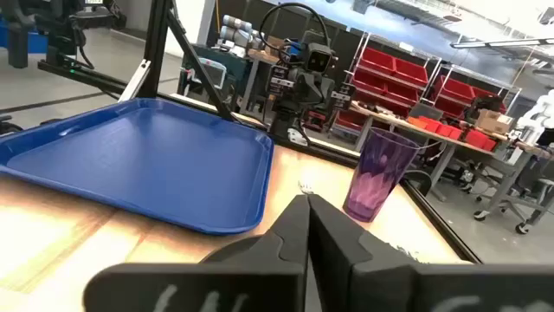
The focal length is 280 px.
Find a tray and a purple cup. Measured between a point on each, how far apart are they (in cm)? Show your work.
Tray: pixel (144, 155), depth: about 46.1 cm
Purple cup: pixel (389, 151), depth: about 44.3 cm
Gap in the image plane: about 39.8 cm
Depth gap = 46.1 - 44.3 = 1.8 cm
Straight-line distance = sqrt(gap in the image plane^2 + depth gap^2) = sqrt(39.8^2 + 1.8^2) = 39.8 cm
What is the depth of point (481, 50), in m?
4.455
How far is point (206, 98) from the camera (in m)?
2.693
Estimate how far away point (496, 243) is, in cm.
268.6
